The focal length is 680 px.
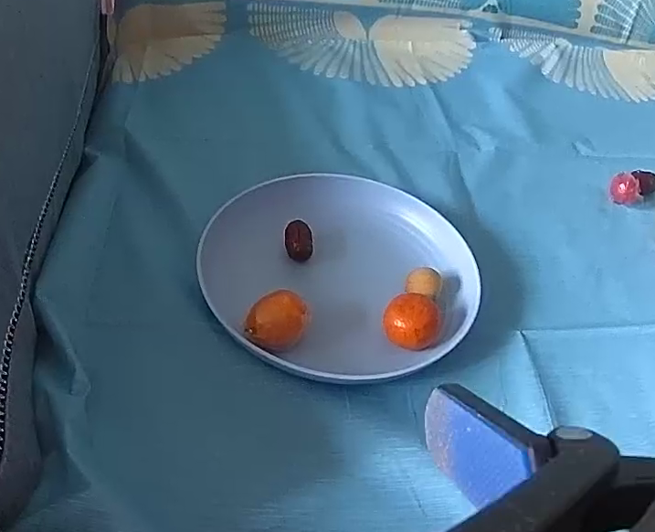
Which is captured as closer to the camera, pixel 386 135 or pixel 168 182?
pixel 168 182

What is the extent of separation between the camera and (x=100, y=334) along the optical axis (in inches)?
16.59

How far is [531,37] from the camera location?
80.2cm

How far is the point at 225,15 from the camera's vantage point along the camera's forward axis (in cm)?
74.5

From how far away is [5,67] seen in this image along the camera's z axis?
17.14 inches

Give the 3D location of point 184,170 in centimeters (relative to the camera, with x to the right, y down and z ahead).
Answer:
(-12.0, -8.1, 56.5)

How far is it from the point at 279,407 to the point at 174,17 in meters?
0.512

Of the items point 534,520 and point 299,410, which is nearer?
point 534,520

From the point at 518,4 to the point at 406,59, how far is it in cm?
18.4

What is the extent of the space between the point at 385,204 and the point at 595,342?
7.72 inches

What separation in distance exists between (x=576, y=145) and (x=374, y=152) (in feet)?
0.726

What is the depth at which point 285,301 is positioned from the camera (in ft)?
1.419

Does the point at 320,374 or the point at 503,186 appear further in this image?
the point at 503,186

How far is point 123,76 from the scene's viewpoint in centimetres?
68.3

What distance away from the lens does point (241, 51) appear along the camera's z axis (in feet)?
2.383

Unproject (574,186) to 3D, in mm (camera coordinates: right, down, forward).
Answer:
(236, -72, 614)

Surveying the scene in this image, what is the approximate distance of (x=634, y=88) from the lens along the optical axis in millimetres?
764
